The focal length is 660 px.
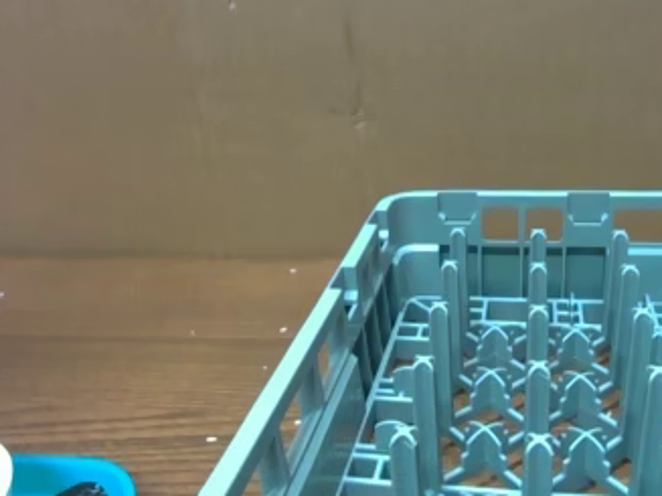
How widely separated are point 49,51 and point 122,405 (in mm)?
365

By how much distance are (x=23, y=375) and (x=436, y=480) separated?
0.342m

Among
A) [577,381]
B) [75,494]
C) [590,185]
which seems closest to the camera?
[75,494]

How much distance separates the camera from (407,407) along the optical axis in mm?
395

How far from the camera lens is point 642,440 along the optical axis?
0.940 feet

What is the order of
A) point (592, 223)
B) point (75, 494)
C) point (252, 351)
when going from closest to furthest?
1. point (75, 494)
2. point (592, 223)
3. point (252, 351)

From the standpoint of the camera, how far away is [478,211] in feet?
1.577

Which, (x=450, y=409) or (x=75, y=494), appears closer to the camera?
(x=75, y=494)

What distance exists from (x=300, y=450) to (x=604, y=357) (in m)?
0.246

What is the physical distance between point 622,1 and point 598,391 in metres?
0.323

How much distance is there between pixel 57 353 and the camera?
1.784ft

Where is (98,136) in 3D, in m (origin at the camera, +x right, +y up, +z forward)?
(-0.221, 0.107, 0.680)

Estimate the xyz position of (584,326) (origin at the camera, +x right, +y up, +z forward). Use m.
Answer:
(0.183, -0.057, 0.452)

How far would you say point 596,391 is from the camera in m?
0.362

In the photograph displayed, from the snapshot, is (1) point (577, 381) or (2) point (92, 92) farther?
(2) point (92, 92)

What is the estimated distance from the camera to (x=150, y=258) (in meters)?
0.711

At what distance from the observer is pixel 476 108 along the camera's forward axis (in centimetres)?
57.4

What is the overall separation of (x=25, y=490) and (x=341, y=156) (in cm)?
37.1

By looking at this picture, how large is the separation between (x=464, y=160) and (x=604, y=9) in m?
0.171

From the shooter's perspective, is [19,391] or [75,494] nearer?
[75,494]

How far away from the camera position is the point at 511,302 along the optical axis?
48.6cm

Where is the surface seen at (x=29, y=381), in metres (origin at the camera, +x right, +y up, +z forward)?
(-0.217, -0.098, 0.509)

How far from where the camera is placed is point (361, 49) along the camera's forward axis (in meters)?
0.580
